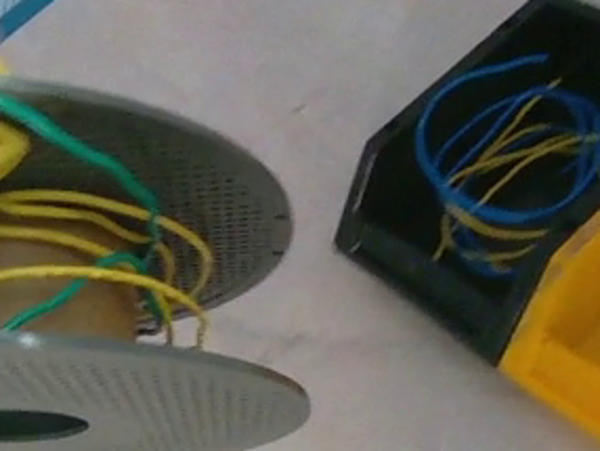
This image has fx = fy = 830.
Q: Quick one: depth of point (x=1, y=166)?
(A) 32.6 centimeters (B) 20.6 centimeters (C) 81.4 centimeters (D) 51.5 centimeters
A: B
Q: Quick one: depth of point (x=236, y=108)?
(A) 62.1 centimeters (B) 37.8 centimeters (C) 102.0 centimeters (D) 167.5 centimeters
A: A
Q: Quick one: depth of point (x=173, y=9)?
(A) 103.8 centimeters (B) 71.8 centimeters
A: B
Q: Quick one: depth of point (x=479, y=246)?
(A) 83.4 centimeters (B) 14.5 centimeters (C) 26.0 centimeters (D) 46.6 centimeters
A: D
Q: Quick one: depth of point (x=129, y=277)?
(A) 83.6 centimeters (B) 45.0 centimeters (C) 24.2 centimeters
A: C
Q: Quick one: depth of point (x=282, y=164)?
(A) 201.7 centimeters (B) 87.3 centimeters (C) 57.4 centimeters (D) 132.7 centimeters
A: C
